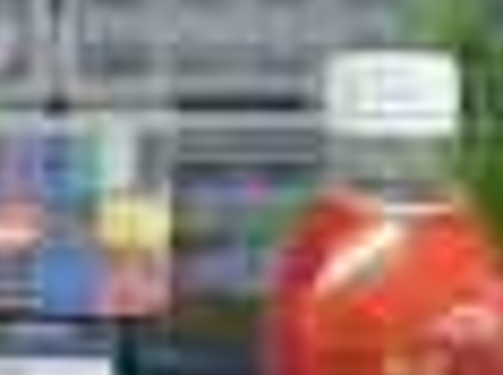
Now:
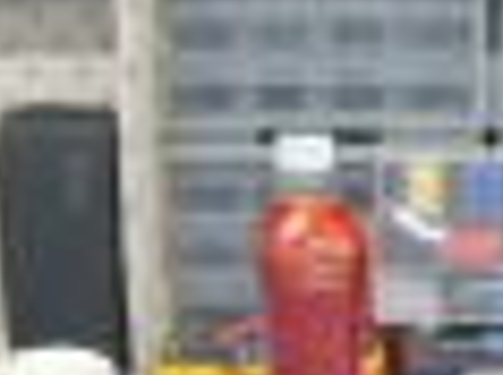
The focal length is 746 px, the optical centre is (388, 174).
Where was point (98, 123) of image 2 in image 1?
out of view
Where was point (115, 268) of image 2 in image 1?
out of view
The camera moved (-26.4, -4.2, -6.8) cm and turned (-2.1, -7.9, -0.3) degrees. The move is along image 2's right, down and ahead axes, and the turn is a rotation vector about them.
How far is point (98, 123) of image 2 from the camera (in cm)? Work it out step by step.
Match in image 1: out of view, so can't triangulate
Estimated depth ~ 51.2 cm
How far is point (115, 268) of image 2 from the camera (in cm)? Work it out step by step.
Match in image 1: out of view, so can't triangulate
Estimated depth ~ 53.3 cm
